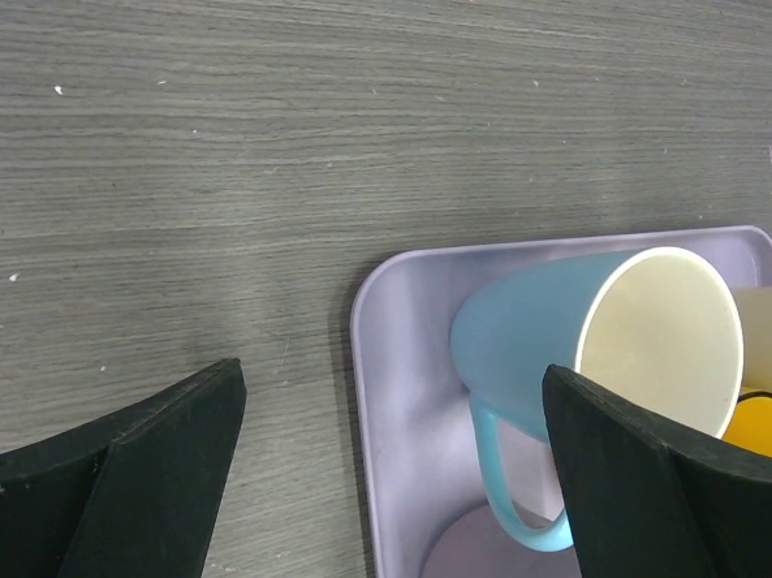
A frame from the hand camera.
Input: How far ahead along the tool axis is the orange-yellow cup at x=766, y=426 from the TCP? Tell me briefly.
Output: Around 3.1 cm to go.
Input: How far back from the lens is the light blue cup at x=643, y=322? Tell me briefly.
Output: About 21.0 cm from the camera.
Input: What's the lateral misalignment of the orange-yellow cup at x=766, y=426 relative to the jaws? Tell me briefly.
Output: From here, 17.8 cm to the right.
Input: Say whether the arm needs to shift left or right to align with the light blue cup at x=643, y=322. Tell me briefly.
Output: Confirmed: right.
